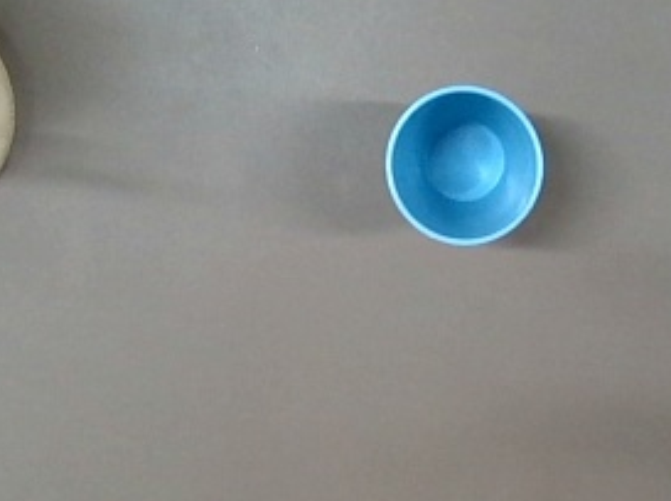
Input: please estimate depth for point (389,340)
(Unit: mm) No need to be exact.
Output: Approx. 604 mm.
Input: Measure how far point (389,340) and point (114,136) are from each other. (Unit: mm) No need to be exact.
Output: Approx. 211 mm.
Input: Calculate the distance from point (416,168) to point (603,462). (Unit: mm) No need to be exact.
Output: Approx. 226 mm.
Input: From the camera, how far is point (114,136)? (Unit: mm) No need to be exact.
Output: Approx. 610 mm.
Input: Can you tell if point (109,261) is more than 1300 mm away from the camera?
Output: No.
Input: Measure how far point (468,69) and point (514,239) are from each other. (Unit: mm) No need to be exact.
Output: Approx. 105 mm.
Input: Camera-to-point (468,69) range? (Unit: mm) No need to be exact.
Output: Approx. 576 mm.
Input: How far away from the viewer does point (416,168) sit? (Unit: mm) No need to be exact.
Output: Approx. 560 mm.
